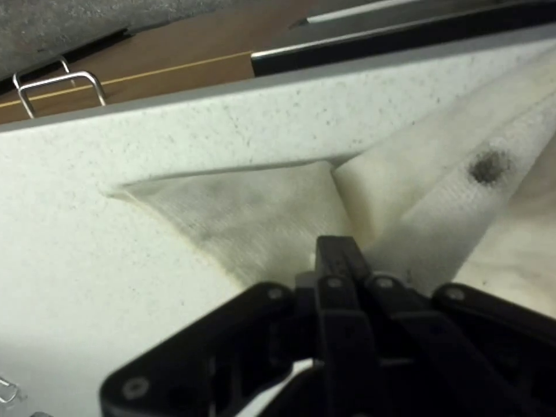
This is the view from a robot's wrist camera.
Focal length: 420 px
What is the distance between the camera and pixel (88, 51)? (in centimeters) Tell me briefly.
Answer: Measured from the camera, pixel (88, 51) is 89.1 centimeters away.
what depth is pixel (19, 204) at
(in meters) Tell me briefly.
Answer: Seen from the camera, pixel (19, 204) lies at a depth of 0.361 meters.
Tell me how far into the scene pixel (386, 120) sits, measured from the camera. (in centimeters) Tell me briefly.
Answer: From the lens, pixel (386, 120) is about 23.5 centimeters away.
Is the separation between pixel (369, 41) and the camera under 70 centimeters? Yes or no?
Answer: Yes
